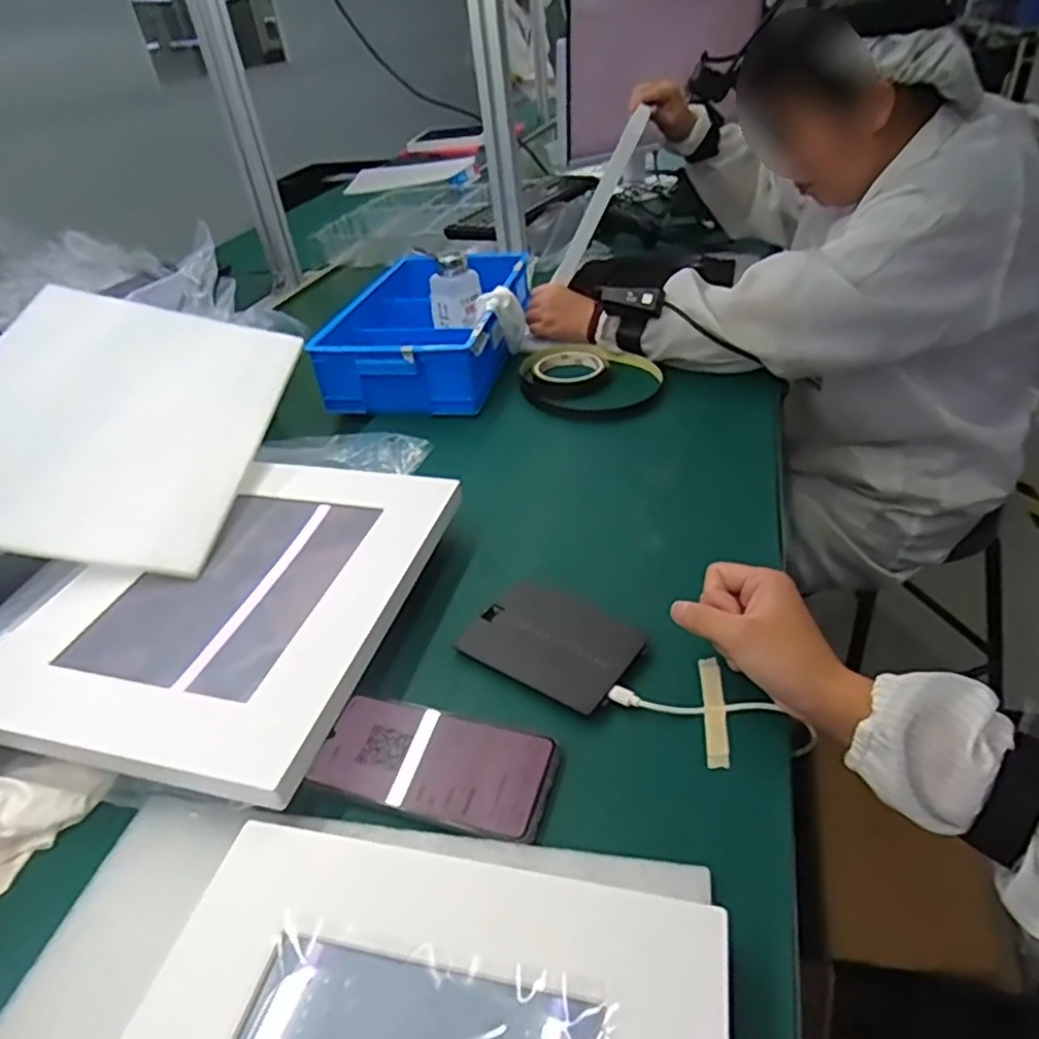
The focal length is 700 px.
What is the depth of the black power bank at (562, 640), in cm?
50.3
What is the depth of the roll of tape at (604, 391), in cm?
83.0
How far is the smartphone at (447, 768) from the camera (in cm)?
42.5
